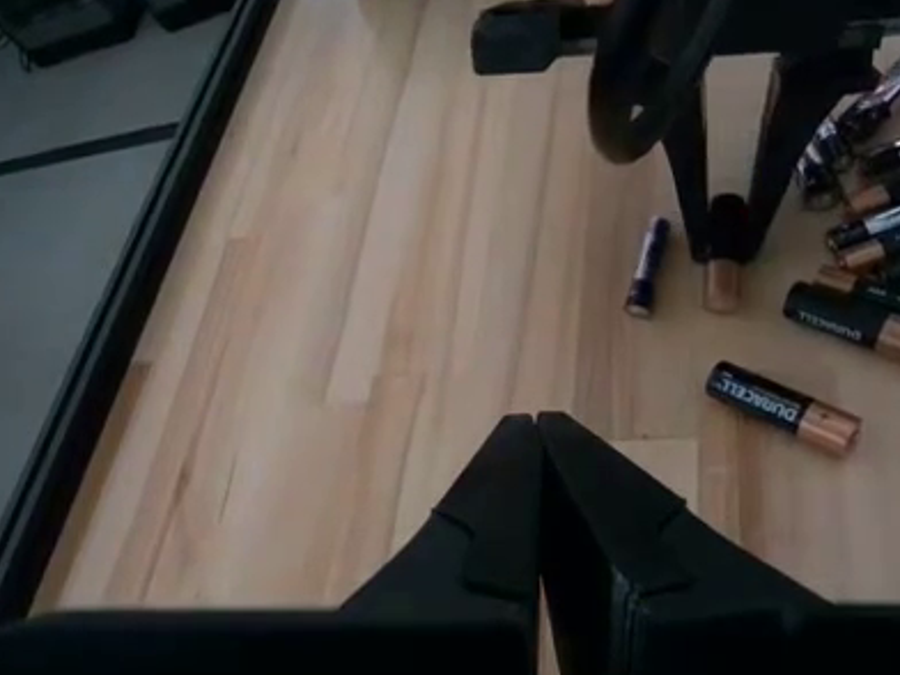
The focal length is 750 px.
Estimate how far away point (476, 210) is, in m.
0.358
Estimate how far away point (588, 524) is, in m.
0.073
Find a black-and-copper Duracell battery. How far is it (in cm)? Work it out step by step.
Pixel: (825, 428)
Endpoints: (710, 373), (855, 441)
Apparent span = √((855 - 710)² + (441 - 373)²) = 160 px
Physical span ≈ 4.9 cm
Distance from the camera = focal length × physical span / apparent span = 750 × 4.9 / 160 = 23.0 cm
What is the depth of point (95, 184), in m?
2.145
